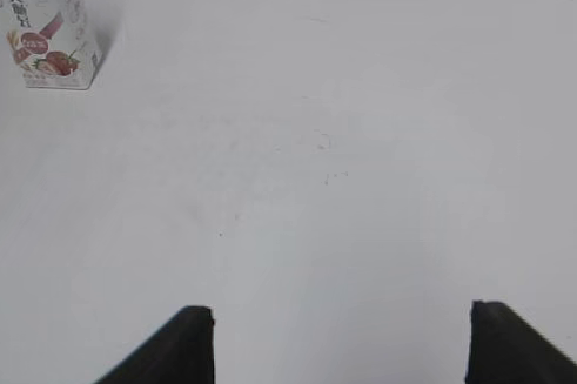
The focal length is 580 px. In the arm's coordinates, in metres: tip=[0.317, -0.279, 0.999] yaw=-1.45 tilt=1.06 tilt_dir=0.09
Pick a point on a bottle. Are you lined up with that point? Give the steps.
Bottle: pixel (38, 4)
Where the gripper would land if lowered vertically: below the picture
Gap right in the picture ≈ -0.216 m
Gap up in the picture ≈ 0.347 m
Picture right, in the arm's axes = (cos(yaw), sin(yaw)) = (cos(-1.45), sin(-1.45)) = (0.121, -0.993)
Picture up, in the arm's axes = (-sin(yaw), cos(yaw)) = (0.993, 0.121)
Move = gap right * picture right + gap up * picture up = -0.216 * (0.121, -0.993) + 0.347 * (0.993, 0.121) = (0.318, 0.256) m
New position = tip + move = (0.317, -0.279) + (0.318, 0.256) = (0.635, -0.023) m
Distance to move = sqrt(0.318^2 + 0.256^2) = 0.408 m
Lined up (within 0.02 m)? 0.408 >= 0.02, so no
